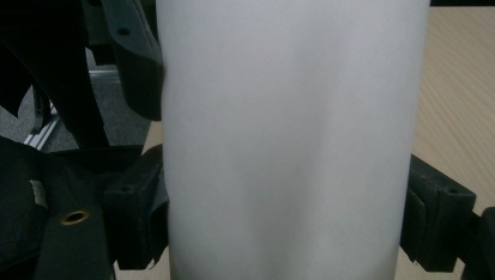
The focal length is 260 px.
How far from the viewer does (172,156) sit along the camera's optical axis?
0.07m

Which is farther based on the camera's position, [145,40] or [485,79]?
[485,79]

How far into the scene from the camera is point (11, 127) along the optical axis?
1.19 meters

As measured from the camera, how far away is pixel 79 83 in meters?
0.41

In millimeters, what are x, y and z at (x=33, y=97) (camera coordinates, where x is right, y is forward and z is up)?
(-1011, 1229, 202)

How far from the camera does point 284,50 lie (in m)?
0.05

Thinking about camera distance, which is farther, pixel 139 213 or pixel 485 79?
pixel 485 79

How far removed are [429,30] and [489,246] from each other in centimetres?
40.8

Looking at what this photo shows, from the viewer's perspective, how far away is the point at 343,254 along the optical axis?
6.0cm

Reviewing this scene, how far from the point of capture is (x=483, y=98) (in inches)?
10.83

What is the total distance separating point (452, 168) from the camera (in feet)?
0.72

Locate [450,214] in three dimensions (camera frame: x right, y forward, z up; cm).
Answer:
(5.0, 6.4, -1.9)

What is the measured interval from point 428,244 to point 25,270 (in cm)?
34.2

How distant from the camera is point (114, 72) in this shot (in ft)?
4.34

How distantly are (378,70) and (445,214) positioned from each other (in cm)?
4.0

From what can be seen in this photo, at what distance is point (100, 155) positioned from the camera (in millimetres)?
446

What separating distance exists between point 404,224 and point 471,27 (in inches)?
17.43

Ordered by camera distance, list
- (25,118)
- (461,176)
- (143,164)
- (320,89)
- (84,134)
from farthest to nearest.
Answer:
(25,118)
(84,134)
(461,176)
(143,164)
(320,89)

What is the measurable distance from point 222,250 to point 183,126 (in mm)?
30

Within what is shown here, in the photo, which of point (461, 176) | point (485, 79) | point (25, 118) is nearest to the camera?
point (461, 176)

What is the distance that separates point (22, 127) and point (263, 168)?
1536 mm

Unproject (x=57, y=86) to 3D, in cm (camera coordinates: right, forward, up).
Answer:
(-28.7, 39.2, 8.1)
